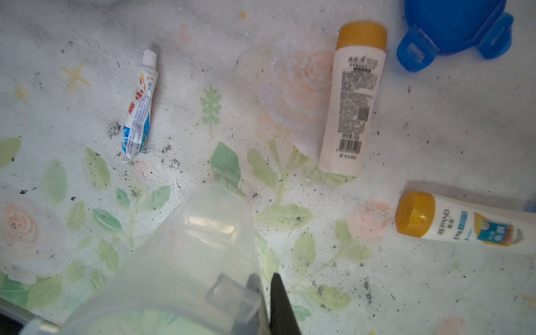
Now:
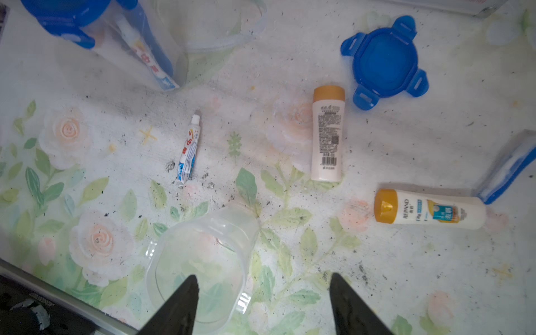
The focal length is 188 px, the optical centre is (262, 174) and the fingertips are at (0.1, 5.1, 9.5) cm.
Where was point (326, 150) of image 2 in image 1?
[348, 129]
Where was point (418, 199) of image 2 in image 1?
[463, 211]
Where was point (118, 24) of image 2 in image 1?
out of view
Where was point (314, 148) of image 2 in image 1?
[329, 124]
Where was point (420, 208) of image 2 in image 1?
[463, 224]
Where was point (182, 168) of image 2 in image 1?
[128, 136]
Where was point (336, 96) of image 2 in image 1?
[375, 42]
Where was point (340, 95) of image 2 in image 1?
[381, 41]
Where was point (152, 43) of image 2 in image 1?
out of view
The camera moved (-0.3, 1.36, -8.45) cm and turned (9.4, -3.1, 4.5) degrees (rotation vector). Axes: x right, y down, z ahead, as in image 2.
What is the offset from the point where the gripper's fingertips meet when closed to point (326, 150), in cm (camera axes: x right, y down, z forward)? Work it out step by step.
Match in image 1: (348, 129)
Lens distortion: small
Without the rotation = (348, 129) rotated by (-9.4, 3.1, -4.5) degrees = (355, 153)
Shift in x = 355 - 326 = 29 px
Pixels from centre = 355 - 262 = 93 px
Depth = (focal length × move right - pixels from centre × move ahead) / shift = (188 × (-0.3) - 93 × (-8.45)) / 29 = (-56.4 - (-785.85)) / 29 = 729.45 / 29 = 25.2 cm
Right of the camera ≈ 8.6 cm
Down from the camera ≈ -3.0 cm
Offset = (right, down, depth) - fingertips = (8.6, -3.0, 25.2) - (0.1, 5.1, 9.5) = (8.5, -8.1, 15.7) cm
Between the fingers? no
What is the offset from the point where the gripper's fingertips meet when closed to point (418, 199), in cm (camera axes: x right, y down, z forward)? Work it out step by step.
Match in image 1: (463, 211)
Lens distortion: small
Without the rotation = (463, 211) rotated by (-9.4, 3.1, -4.5) degrees = (499, 230)
Shift in x = 499 - 418 = 81 px
Pixels from centre = 499 - 262 = 237 px
Depth = (focal length × move right - pixels from centre × move ahead) / shift = (188 × (-0.3) - 237 × (-8.45)) / 81 = (-56.4 - (-2002.65)) / 81 = 1946.25 / 81 = 24.0 cm
Right of the camera ≈ 20.0 cm
Down from the camera ≈ 3.0 cm
Offset = (right, down, depth) - fingertips = (20.0, 3.0, 24.0) - (0.1, 5.1, 9.5) = (19.9, -2.1, 14.5) cm
Between the fingers? no
